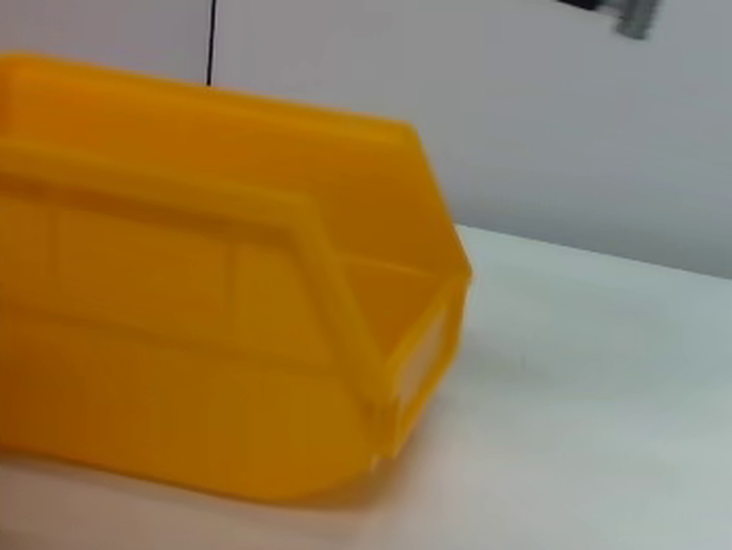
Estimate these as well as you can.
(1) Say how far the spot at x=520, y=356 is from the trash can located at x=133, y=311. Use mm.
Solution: 246 mm
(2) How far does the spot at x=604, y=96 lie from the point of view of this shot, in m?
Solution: 0.823 m
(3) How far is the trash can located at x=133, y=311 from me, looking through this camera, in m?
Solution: 0.438 m
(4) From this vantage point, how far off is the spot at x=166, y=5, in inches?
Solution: 33.4 in
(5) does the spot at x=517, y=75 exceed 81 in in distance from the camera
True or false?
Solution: false
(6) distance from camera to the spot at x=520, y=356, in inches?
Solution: 24.6 in
